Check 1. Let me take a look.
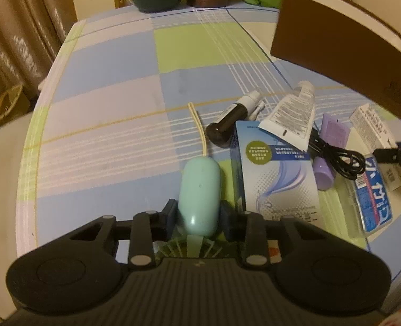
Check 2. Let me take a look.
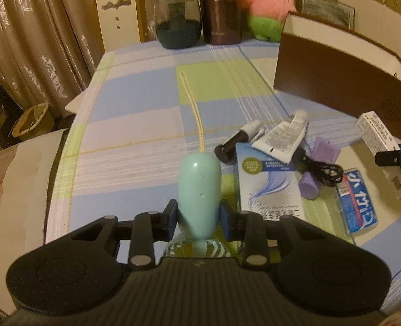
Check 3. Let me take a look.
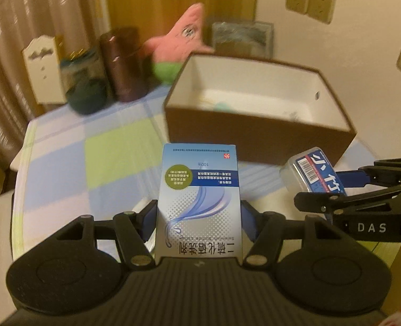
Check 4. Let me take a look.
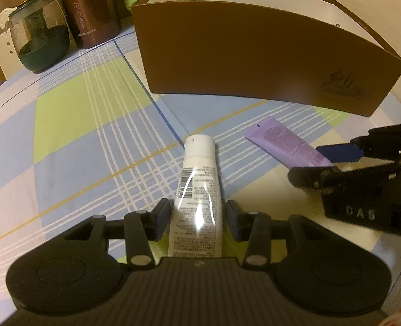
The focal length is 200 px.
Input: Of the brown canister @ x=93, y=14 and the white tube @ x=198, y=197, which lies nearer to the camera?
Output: white tube
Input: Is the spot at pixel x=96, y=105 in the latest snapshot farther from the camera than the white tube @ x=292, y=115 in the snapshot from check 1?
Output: Yes
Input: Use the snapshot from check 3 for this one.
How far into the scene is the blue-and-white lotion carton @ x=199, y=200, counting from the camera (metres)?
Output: 0.141
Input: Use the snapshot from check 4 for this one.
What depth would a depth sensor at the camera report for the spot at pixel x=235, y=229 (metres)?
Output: 0.108
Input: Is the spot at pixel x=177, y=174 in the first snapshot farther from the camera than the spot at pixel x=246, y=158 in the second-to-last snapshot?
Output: No
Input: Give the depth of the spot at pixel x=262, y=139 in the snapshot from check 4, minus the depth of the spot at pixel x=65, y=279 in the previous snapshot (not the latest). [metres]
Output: 0.152
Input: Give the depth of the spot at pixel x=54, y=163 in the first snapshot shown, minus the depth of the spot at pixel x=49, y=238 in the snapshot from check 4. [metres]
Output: 0.043
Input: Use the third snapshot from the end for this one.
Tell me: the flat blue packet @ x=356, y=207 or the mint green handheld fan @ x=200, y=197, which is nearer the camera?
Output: mint green handheld fan
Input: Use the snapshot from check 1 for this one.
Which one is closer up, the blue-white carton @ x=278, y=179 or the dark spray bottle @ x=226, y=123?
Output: blue-white carton
